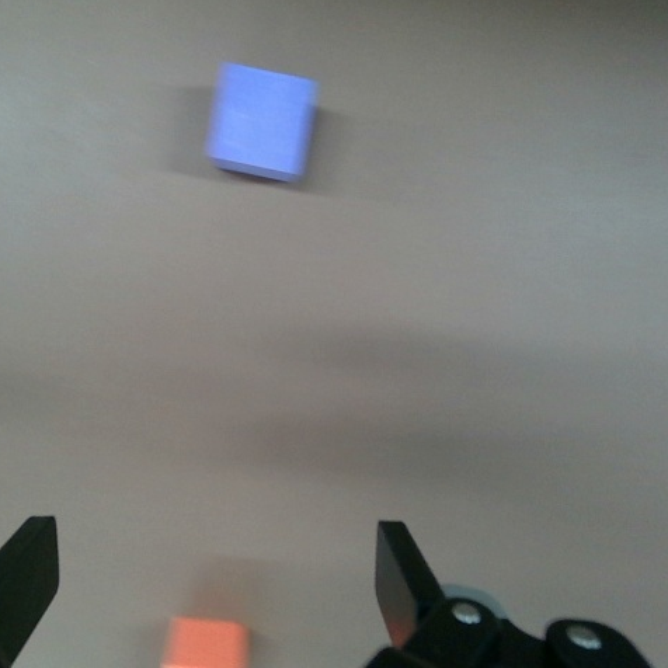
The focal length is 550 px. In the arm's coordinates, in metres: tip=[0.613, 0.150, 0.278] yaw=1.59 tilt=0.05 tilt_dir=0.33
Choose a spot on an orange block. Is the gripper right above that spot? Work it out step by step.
Orange block: pixel (202, 643)
Where the gripper would land: (235, 351)
Offset right in the image ≈ -0.034 m
Offset up in the image ≈ -0.252 m
Image right, in the arm's axes = (cos(yaw), sin(yaw)) = (cos(1.59), sin(1.59)) = (-0.019, 1.000)
Image up, in the arm's axes = (-sin(yaw), cos(yaw)) = (-1.000, -0.019)
Move = offset right × image right + offset up × image up = -0.034 × (-0.019, 1.000) + (-0.252) × (-1.000, -0.019) = (0.253, -0.029) m
Goal = tip + move = (0.613, 0.150) + (0.253, -0.029) = (0.866, 0.121) m
Length of the move = √(0.253² + (-0.029)²) = 0.255 m
Lined up (within 0.02 m)? 0.255 ≥ 0.02, so no
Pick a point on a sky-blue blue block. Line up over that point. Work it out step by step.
Sky-blue blue block: pixel (261, 119)
Where the gripper would land: (235, 351)
Offset right in the image ≈ 0.022 m
Offset up in the image ≈ 0.167 m
Image right, in the arm's axes = (cos(yaw), sin(yaw)) = (cos(1.59), sin(1.59)) = (-0.019, 1.000)
Image up, in the arm's axes = (-sin(yaw), cos(yaw)) = (-1.000, -0.019)
Move = offset right × image right + offset up × image up = 0.022 × (-0.019, 1.000) + 0.167 × (-1.000, -0.019) = (-0.167, 0.019) m
Goal = tip + move = (0.613, 0.150) + (-0.167, 0.019) = (0.446, 0.169) m
Length of the move = √((-0.167)² + 0.019²) = 0.168 m
Lined up before moving (within 0.02 m)? 0.168 ≥ 0.02, so no
